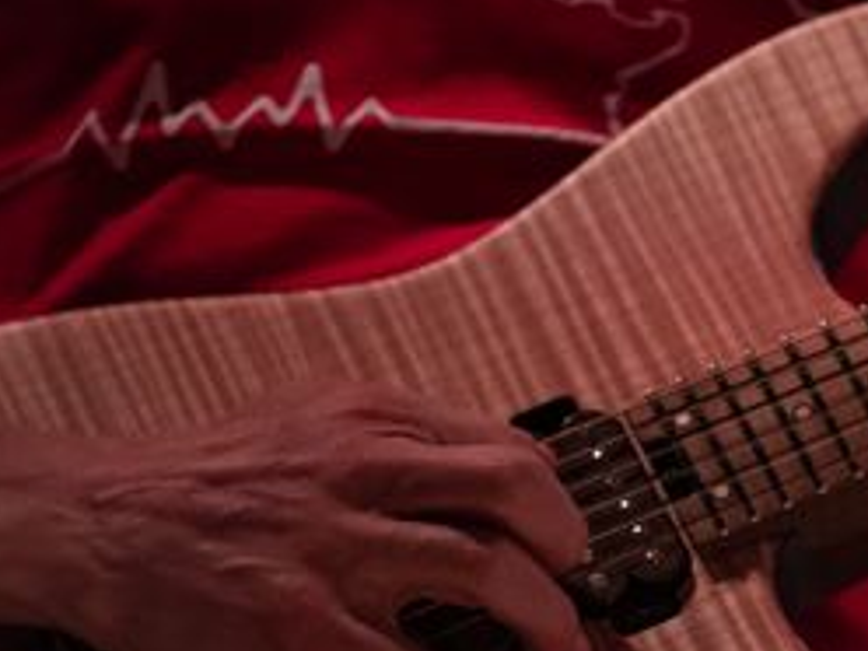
What would a ruler say the fret wire located at <806, 411> is, lengthwise? 0.05 m.
What's the distance to the fret wire located at <806, 411> from the camera position? 1.25 m.
